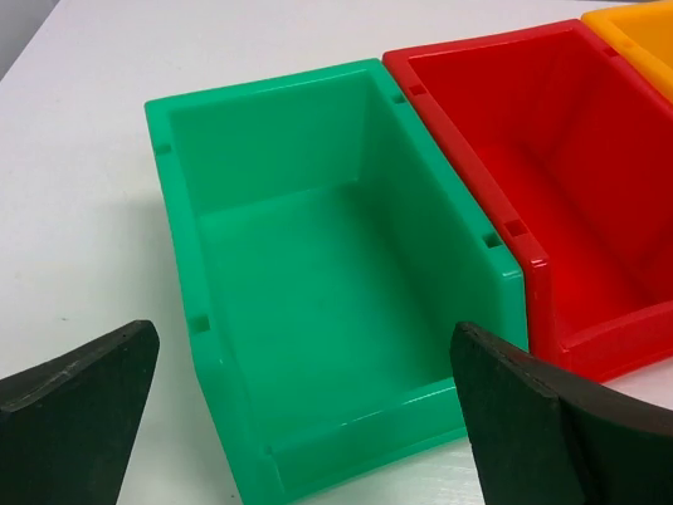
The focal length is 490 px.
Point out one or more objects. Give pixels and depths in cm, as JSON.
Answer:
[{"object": "green bin", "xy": [330, 89], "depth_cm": 24.4}]

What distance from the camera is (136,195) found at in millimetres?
301

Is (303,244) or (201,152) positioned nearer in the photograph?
(201,152)

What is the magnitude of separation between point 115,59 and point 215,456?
323 millimetres

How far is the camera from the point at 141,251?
0.901 feet

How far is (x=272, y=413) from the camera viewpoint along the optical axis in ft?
0.71

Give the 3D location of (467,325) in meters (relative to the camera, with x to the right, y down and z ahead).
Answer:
(0.037, 0.021, 0.140)

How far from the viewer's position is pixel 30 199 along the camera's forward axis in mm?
298

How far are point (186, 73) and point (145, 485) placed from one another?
295 mm

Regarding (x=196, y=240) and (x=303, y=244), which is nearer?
(x=196, y=240)

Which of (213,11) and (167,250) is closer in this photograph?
(167,250)

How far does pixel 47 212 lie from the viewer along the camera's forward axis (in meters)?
0.29

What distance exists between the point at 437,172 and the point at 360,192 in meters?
0.09

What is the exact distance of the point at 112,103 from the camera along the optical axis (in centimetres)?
35.4

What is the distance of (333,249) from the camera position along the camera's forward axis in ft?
0.90

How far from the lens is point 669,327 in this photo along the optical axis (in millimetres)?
209

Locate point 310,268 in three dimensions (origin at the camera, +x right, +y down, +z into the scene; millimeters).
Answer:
(-14, 9, 265)

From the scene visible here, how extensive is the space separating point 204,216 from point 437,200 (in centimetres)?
13.4
